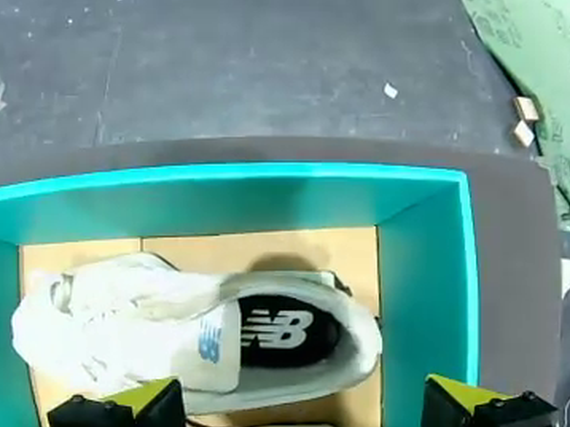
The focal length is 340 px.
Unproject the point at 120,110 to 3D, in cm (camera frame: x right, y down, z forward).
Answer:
(-61.3, -40.1, 112.2)

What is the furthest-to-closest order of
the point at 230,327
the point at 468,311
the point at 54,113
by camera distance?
the point at 54,113 > the point at 230,327 > the point at 468,311

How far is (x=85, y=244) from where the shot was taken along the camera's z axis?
272mm

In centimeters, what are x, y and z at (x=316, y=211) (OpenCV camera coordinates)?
(2.2, -0.2, 23.6)

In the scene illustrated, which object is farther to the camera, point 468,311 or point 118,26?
point 118,26

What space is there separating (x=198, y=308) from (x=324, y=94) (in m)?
1.15

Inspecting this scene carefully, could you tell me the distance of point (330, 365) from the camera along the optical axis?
20.2cm

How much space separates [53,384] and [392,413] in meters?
0.33

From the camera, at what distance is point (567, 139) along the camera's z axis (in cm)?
131.6

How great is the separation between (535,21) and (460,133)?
1388mm

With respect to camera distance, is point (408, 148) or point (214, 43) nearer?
point (408, 148)

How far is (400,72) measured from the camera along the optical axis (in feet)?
4.18

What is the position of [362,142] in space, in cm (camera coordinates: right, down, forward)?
(7.5, -7.1, 32.3)

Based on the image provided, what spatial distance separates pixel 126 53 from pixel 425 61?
1262 millimetres

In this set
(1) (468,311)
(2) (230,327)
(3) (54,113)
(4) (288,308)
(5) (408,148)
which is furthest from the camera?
(3) (54,113)

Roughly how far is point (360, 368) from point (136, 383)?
137 mm

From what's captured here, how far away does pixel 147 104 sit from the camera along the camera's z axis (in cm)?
113.7

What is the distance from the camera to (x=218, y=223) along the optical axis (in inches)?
9.87

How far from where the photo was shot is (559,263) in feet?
1.11

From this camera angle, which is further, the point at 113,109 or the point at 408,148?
the point at 113,109

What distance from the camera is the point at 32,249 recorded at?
0.870 ft

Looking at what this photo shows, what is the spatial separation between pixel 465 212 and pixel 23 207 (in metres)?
0.27

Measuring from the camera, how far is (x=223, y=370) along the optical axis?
17.7 centimetres
